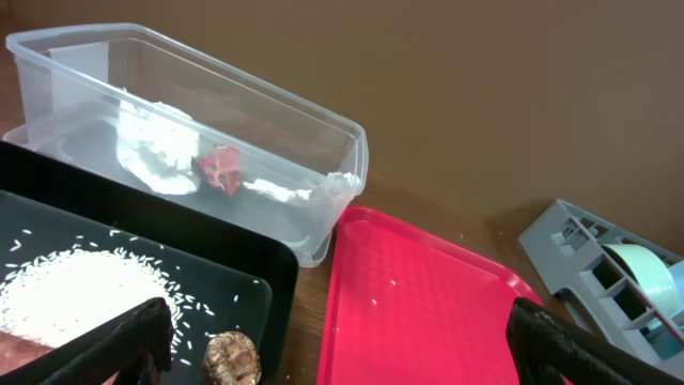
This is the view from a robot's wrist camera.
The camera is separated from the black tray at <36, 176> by twenty-eight centimetres.
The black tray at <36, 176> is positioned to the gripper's left.
